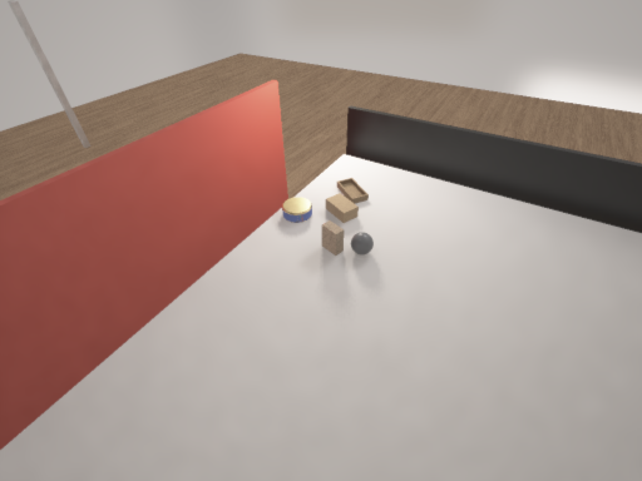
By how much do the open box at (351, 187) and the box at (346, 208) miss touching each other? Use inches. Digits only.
1.0
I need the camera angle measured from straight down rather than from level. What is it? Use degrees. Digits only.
48
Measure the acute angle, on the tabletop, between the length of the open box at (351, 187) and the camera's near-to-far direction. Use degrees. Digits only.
22
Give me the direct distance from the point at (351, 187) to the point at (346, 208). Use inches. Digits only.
6.4
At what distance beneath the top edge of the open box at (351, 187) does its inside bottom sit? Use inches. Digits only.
0.6
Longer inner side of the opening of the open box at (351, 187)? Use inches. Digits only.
3.9
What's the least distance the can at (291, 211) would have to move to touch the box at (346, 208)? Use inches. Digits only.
1.7
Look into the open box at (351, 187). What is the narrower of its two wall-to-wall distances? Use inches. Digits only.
1.8
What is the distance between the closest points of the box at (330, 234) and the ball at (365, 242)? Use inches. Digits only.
0.7
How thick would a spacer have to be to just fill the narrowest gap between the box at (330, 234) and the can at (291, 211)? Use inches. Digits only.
4.2
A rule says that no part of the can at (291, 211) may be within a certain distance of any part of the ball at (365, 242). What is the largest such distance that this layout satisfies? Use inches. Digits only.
6.4
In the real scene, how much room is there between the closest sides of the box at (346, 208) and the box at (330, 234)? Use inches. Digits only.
3.3
